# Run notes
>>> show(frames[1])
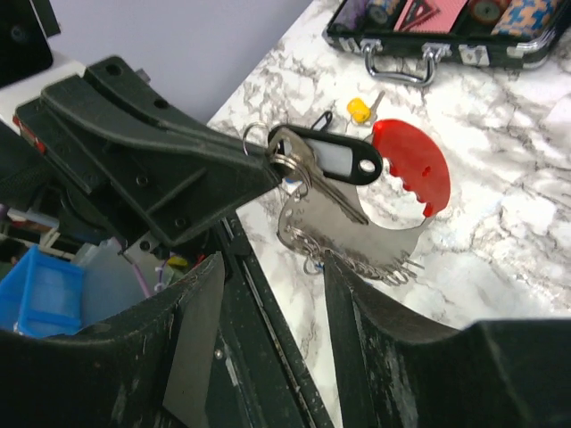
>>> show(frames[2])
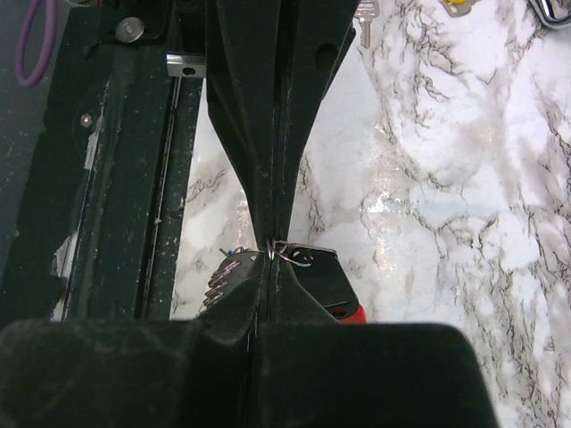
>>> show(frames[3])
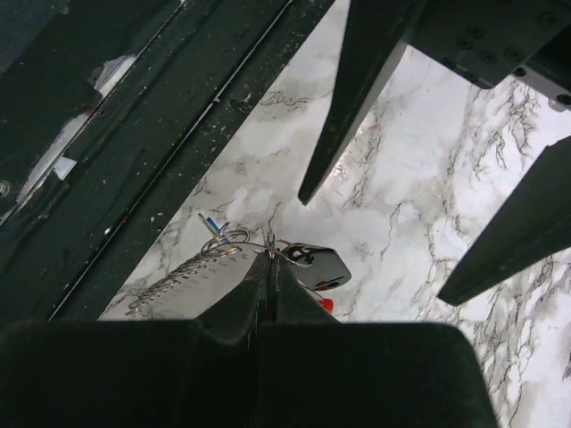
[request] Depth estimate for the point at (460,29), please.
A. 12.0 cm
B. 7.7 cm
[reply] A
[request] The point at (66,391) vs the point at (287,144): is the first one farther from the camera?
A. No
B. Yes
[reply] A
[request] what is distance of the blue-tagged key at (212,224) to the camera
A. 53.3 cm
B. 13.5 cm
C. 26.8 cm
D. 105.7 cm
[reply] C
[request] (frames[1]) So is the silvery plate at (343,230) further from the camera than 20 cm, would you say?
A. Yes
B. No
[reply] B
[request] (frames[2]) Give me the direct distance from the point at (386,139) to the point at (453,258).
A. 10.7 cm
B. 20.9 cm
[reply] A
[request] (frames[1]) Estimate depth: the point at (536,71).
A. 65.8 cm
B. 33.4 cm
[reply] B
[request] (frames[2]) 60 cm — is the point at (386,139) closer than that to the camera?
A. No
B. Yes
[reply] B
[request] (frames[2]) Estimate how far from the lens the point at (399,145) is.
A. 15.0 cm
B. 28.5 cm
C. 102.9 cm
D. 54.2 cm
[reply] B
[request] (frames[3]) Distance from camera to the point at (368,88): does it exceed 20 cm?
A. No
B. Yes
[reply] A
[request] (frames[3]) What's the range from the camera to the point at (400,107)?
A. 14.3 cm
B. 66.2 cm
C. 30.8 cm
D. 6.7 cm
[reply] C
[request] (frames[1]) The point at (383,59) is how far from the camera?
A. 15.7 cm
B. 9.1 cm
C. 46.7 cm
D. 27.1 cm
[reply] C
